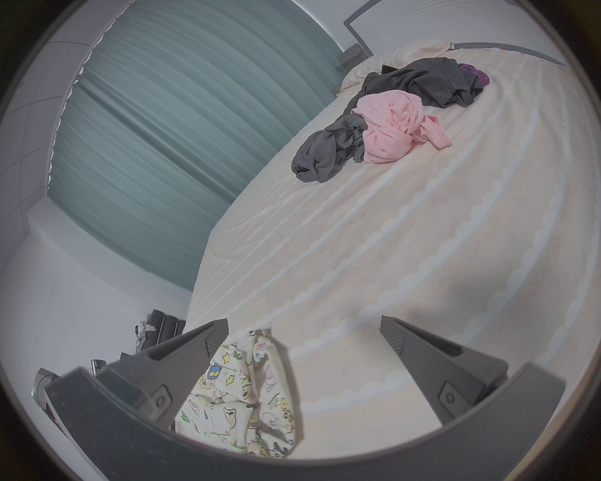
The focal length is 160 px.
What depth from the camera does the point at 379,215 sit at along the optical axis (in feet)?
0.745

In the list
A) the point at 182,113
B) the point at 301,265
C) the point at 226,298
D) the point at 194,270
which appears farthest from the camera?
the point at 194,270

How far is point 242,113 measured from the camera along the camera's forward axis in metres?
1.095

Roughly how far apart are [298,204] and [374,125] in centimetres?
25.8

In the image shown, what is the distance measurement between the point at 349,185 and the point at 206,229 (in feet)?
5.779

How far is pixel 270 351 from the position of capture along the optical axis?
8.57 inches

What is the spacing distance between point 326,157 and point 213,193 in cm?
145.2

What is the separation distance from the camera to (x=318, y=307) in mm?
222

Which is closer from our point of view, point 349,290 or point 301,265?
point 349,290

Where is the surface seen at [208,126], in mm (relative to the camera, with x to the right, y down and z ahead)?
(-773, -969, 1075)

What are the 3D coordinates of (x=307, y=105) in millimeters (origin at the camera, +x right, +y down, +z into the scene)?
(68, -1202, 1178)

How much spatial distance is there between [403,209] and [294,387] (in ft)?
0.945

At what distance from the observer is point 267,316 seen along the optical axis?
285 mm

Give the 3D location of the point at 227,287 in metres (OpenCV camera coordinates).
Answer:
(-0.228, 0.144, 0.474)

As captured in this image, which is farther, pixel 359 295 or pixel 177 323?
pixel 177 323

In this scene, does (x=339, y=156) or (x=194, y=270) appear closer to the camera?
(x=339, y=156)

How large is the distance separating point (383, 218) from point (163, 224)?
205.5cm

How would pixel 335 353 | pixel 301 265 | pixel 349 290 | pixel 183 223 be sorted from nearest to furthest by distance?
pixel 335 353
pixel 349 290
pixel 301 265
pixel 183 223

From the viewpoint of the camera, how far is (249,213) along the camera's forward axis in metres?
0.720

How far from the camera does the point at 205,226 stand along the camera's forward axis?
1.629 meters

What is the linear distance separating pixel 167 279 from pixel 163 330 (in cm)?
71.5

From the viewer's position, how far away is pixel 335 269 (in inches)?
9.34

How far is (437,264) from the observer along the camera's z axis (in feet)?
0.459
